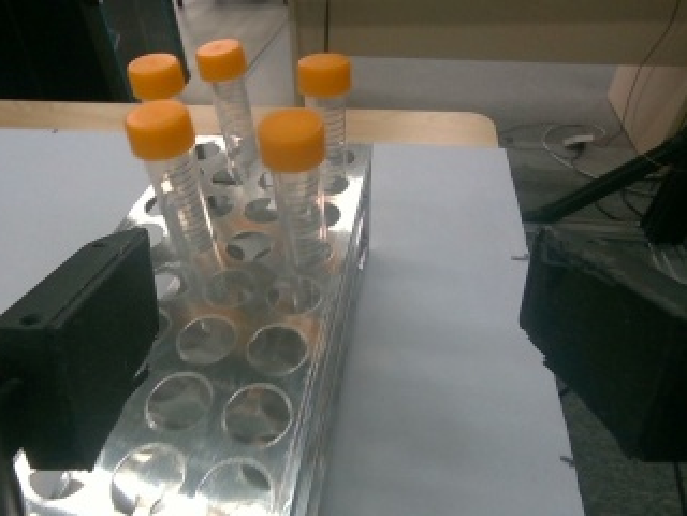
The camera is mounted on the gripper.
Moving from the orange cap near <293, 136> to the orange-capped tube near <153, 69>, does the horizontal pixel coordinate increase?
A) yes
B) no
B
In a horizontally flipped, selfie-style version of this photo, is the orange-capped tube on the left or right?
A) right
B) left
A
